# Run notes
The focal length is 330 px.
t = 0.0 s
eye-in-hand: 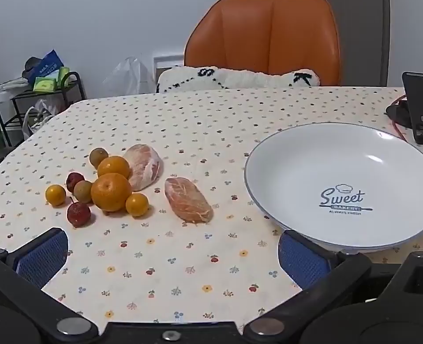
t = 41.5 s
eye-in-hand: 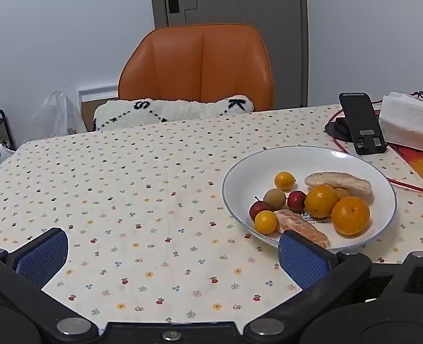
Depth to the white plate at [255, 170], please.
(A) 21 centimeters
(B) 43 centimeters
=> (B) 43 centimeters
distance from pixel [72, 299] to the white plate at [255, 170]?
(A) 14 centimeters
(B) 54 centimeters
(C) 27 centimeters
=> (C) 27 centimeters
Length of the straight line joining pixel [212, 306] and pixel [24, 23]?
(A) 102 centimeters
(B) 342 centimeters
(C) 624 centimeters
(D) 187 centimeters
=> (D) 187 centimeters
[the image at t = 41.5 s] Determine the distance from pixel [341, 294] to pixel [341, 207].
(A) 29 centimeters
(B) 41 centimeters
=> (A) 29 centimeters
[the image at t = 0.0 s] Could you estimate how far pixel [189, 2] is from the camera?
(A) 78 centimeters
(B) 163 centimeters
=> (B) 163 centimeters
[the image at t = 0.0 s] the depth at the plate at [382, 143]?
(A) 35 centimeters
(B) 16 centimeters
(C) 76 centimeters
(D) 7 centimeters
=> (A) 35 centimeters
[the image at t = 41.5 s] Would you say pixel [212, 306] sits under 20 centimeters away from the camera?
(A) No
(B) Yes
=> (A) No
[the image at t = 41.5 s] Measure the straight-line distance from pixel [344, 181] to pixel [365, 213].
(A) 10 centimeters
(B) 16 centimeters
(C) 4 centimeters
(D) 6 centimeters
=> (D) 6 centimeters
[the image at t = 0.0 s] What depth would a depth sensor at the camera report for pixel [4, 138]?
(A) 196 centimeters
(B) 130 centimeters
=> (A) 196 centimeters
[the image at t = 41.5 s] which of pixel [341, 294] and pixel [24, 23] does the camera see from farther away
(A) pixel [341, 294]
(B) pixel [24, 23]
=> (B) pixel [24, 23]
